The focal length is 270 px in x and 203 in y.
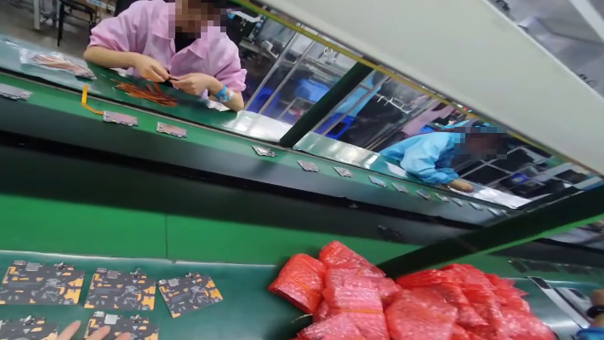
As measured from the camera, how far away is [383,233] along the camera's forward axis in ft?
3.220

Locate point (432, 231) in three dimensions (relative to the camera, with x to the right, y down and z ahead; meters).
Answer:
(0.477, 0.322, 1.221)

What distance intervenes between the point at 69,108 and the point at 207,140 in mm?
395

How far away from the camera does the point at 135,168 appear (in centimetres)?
52.7

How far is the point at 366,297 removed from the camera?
1.548 feet

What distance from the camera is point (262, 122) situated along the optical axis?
3.113 m

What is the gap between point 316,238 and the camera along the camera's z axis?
739 millimetres

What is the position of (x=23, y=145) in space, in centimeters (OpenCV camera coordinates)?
(-51.4, -7.8, 40.0)

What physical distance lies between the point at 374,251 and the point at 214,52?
1.040 m

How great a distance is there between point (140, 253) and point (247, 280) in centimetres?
20.5

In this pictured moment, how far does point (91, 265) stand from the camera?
0.299 metres

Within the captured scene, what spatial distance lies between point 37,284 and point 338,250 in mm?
573

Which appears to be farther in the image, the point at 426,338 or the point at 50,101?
the point at 50,101

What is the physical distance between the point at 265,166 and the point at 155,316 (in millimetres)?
752

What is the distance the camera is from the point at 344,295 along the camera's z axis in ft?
1.495

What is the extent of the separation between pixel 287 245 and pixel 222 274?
9.18 inches

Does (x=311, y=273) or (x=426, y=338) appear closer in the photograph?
(x=426, y=338)

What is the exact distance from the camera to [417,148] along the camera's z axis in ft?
6.437

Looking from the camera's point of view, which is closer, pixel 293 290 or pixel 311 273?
pixel 293 290

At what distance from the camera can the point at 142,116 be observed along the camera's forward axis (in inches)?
29.62

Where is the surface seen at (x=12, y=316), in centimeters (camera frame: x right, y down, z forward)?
(-32.3, 22.0, 19.4)
